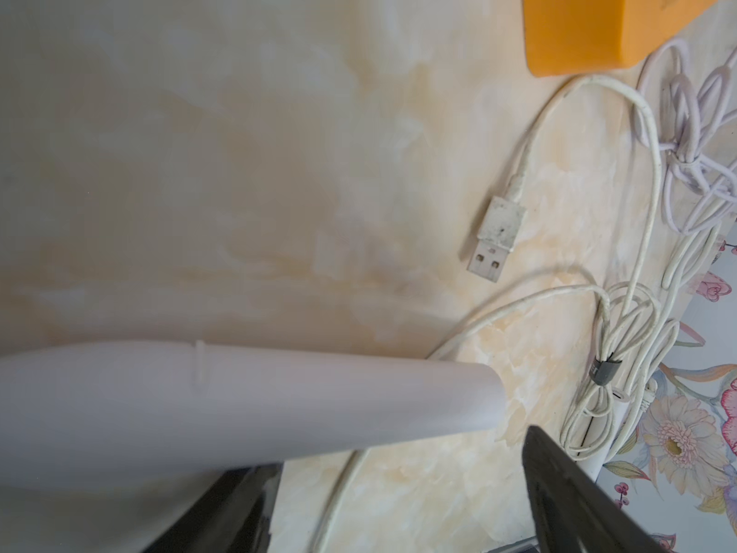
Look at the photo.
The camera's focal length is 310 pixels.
Q1. from the fingertips, is the smooth white cylinder seen at (205, 398) under 4 inches away
(yes/no)
A1. Yes

Q2. Does reaching the loose USB plug seen at (497, 238) mean moving the hand left or right?
A2. Right

Q3. how far till the fingertips are even with the loose USB plug seen at (497, 238)
[inches] A rough figure will do.
A3. Around 2 inches

Q4. Up or down, going by the wrist camera, to point the end effector at the loose USB plug seen at (497, 238)?
A4. Up

